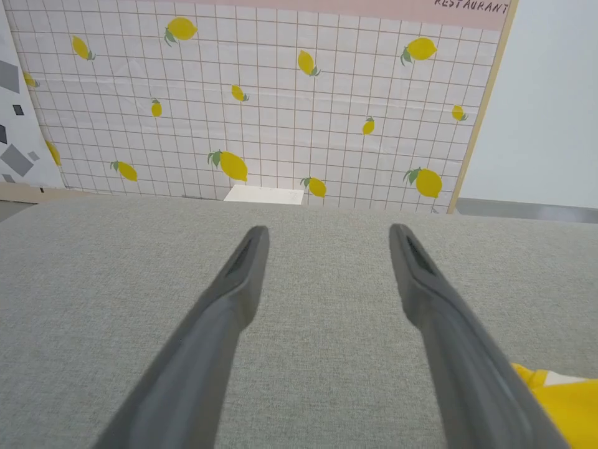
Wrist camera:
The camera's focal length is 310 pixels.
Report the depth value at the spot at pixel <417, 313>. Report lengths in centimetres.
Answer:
8.3 cm
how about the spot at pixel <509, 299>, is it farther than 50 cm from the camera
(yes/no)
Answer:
no
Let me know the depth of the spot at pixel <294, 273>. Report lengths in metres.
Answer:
0.291 m
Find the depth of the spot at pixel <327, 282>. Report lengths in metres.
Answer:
0.281 m
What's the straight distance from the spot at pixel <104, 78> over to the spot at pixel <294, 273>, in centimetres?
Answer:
86.8 cm
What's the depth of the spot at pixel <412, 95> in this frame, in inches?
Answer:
30.0 in
